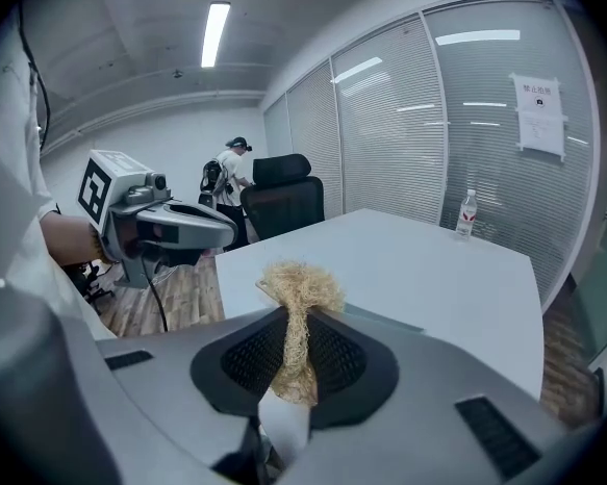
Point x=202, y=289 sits 135 centimeters from the camera.
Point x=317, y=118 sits 153 centimeters from the camera.
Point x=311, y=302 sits 11 centimeters from the camera.
